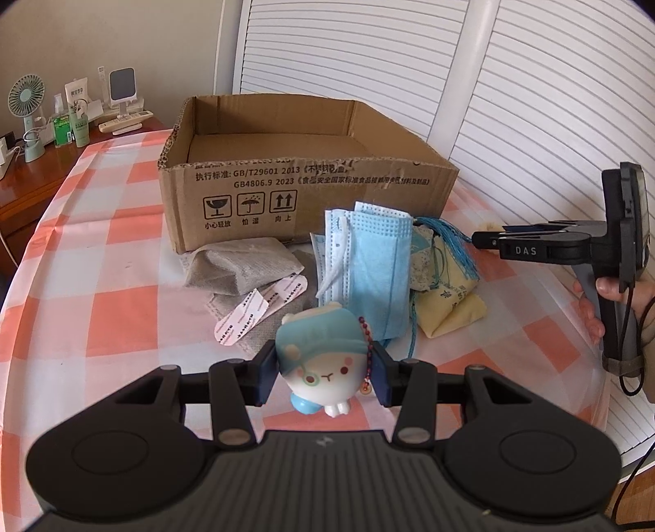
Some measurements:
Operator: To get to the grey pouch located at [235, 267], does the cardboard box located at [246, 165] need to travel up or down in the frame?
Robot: Down
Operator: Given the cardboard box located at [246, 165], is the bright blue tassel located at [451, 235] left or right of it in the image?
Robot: Right
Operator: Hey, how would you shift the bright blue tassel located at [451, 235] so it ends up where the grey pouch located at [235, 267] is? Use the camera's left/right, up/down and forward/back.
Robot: 6.9 in left / 1.3 in down / 3.0 in back
